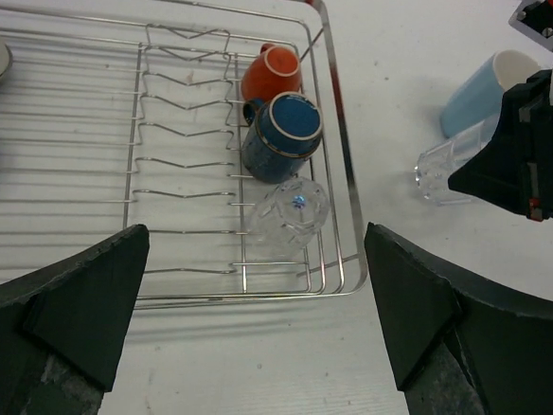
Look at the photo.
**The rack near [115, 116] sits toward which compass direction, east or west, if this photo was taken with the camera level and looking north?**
west

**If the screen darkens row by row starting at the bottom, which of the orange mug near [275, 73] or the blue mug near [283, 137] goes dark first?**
the blue mug

